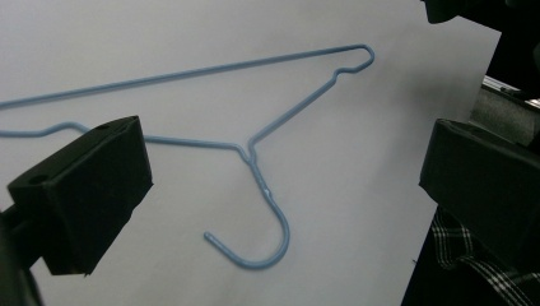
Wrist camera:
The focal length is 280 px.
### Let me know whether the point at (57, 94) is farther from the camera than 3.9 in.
yep

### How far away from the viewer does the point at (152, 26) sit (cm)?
approx. 31.8 cm

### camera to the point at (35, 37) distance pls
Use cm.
approx. 28.5 cm

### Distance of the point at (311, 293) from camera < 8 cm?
nope

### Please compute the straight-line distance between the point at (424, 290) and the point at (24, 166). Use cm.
approx. 32.2 cm

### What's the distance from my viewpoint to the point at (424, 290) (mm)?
approx. 216 mm

